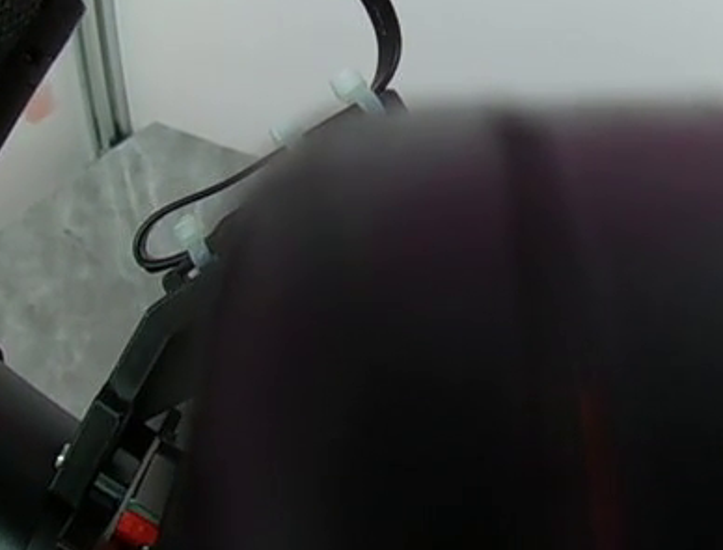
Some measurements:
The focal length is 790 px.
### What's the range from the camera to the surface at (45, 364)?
18.2 in

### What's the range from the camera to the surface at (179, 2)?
23.3 in

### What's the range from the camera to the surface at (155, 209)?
23.1 in

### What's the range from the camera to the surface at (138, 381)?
5.9 in

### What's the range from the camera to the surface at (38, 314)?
19.6 in

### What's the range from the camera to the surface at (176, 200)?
23.4 in

